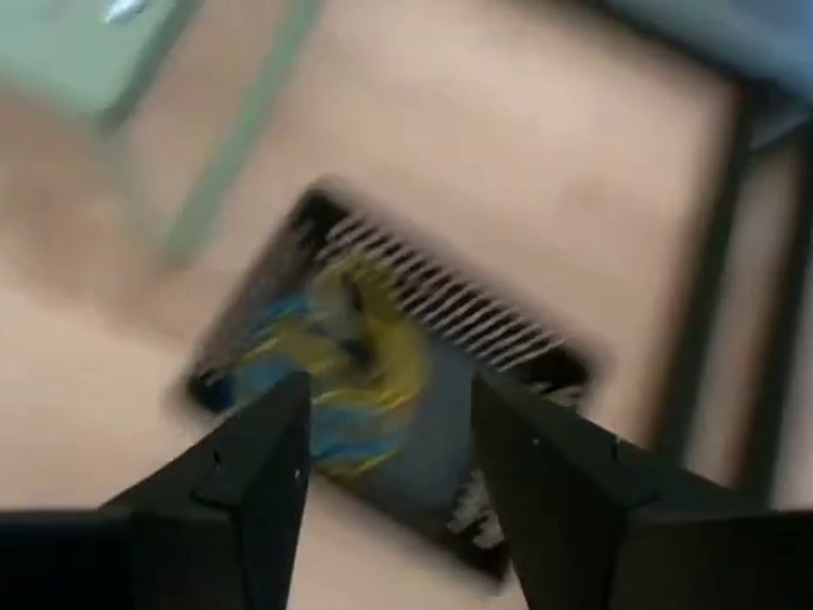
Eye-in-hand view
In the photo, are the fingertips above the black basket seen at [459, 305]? no
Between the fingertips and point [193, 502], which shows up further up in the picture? the fingertips
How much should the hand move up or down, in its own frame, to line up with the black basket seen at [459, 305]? down 3.7 cm
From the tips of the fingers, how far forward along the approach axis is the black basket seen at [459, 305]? 14.7 cm
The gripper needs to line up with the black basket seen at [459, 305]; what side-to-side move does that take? right 4.2 cm
